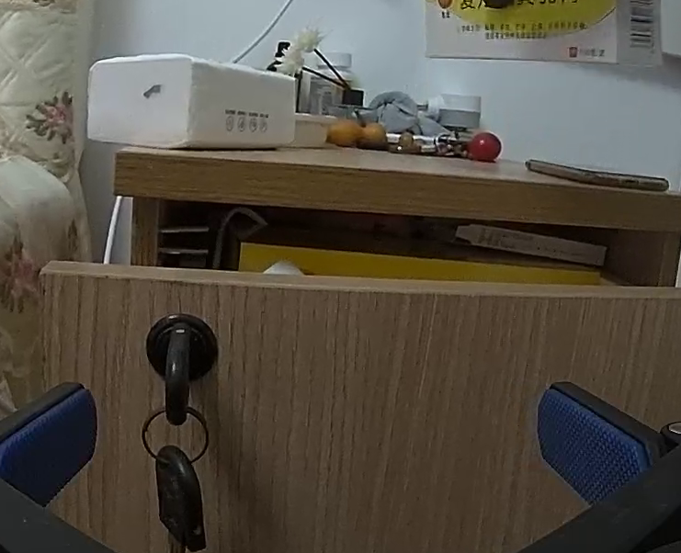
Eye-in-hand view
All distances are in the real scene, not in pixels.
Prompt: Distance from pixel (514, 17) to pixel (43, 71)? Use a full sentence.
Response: Pixel (43, 71) and pixel (514, 17) sit about 0.490 meters from each other.

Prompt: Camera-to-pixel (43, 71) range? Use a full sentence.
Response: The distance from the camera to pixel (43, 71) is 0.625 meters.

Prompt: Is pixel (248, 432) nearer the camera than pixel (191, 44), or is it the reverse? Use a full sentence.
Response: Between pixel (248, 432) and pixel (191, 44), the lens is nearest to pixel (248, 432).

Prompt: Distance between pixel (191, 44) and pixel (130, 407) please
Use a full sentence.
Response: The actual distance between pixel (191, 44) and pixel (130, 407) is close to 0.640 meters.

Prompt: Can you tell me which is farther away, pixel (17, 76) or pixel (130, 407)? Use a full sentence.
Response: Between pixel (17, 76) and pixel (130, 407), the more distant from the lens is pixel (17, 76).

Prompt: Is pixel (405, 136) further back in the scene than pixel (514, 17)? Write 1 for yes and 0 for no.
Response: 1

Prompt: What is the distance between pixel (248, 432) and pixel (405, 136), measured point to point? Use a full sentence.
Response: The vector from pixel (248, 432) to pixel (405, 136) has a length of 0.505 meters.

